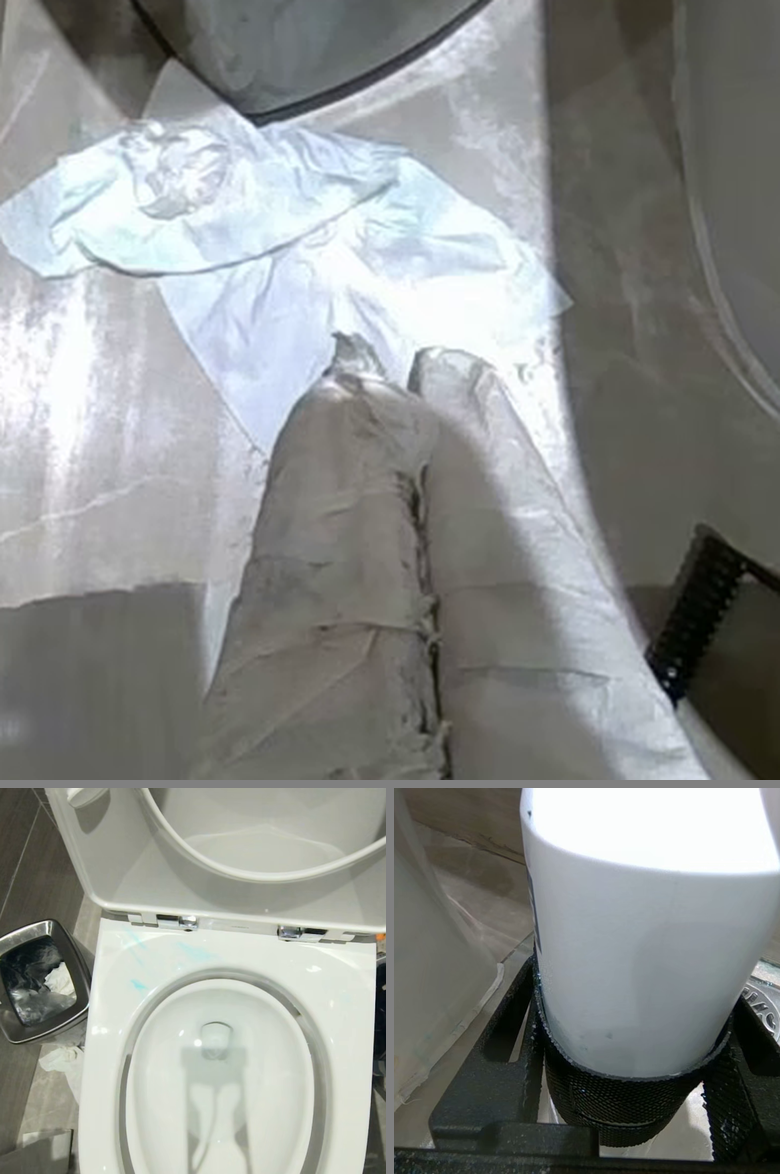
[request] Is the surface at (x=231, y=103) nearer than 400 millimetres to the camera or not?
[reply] No.
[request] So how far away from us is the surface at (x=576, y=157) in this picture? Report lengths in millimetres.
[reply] 668
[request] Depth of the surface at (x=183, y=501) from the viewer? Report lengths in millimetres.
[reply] 627
